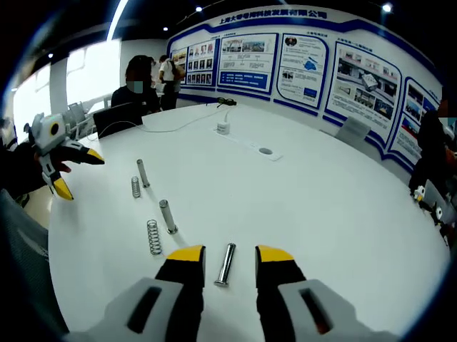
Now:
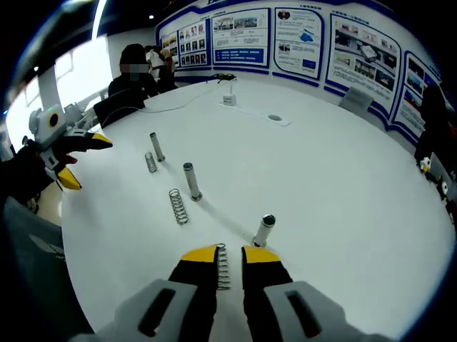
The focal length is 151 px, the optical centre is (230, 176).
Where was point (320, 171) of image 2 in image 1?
[302, 212]
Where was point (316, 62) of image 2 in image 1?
[317, 91]
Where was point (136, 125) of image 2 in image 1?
[130, 143]
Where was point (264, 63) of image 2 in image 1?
[266, 89]
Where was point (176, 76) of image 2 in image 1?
[180, 93]
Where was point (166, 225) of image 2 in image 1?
[141, 252]
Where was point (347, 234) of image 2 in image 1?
[321, 278]
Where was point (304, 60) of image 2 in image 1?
[306, 89]
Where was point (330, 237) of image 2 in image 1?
hidden
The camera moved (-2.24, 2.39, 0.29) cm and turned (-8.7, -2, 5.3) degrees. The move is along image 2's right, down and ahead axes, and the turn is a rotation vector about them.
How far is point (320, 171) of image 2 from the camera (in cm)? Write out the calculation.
Same point in image 1: (302, 212)
Lens distortion: too large to triangulate
Depth by eye ≈ 24.2 cm
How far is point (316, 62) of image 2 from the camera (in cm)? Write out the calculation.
Same point in image 1: (317, 91)
Lens distortion: too large to triangulate
Depth by eye ≈ 124.2 cm
